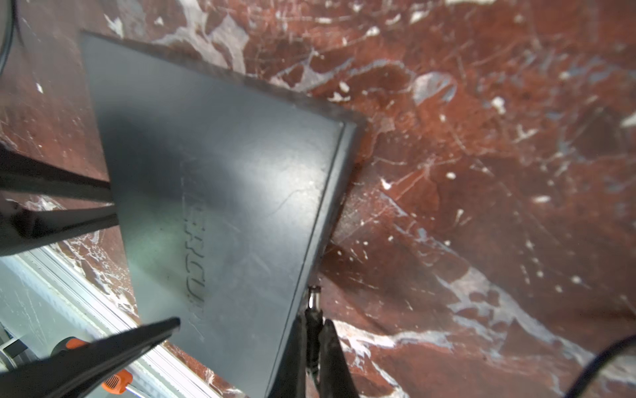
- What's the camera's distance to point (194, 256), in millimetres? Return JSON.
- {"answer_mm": 101}
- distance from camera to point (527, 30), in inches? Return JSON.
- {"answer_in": 2.2}
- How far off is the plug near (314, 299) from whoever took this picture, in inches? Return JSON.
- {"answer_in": 3.6}
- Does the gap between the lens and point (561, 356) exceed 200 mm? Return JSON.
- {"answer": false}
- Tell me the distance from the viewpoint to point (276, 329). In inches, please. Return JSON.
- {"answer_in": 3.9}
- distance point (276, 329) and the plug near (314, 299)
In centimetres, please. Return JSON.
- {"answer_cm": 2.3}
